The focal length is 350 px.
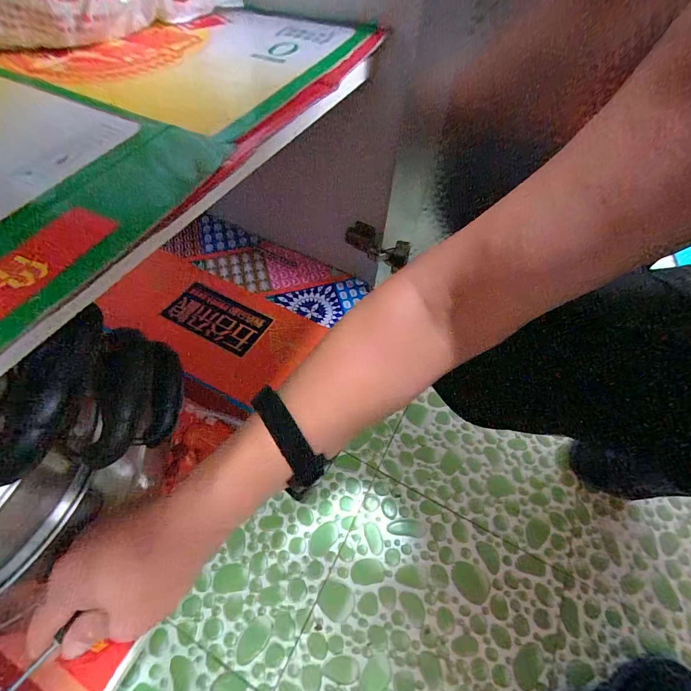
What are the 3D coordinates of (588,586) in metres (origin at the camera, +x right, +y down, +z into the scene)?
(0.336, 0.334, 0.482)

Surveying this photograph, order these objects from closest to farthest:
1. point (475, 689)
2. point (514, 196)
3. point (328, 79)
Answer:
point (514, 196) < point (328, 79) < point (475, 689)

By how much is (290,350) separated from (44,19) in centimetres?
38.7

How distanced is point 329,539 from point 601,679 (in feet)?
1.209

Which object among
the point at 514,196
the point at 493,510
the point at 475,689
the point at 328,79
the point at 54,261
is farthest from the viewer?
the point at 493,510

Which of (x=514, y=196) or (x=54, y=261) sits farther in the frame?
(x=514, y=196)

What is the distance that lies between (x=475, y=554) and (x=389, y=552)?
0.124 metres

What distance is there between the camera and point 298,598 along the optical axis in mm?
459

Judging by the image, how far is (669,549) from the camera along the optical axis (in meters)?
0.507

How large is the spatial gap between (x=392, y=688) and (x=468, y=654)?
102mm

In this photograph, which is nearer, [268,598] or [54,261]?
[54,261]

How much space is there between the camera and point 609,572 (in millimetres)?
493

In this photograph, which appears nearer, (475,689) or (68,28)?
(68,28)

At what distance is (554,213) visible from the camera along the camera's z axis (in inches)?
8.03

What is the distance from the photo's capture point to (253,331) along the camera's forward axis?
0.531m

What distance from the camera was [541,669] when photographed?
43.1 cm

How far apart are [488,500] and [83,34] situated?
0.693m

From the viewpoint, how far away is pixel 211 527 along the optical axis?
0.252 metres

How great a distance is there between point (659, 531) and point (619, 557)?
0.081 m

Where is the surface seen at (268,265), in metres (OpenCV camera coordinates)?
(-0.133, -0.140, 0.603)

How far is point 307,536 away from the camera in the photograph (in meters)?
0.498

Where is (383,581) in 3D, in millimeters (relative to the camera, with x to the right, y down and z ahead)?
(52, 322, 474)

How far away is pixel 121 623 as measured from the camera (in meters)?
0.231
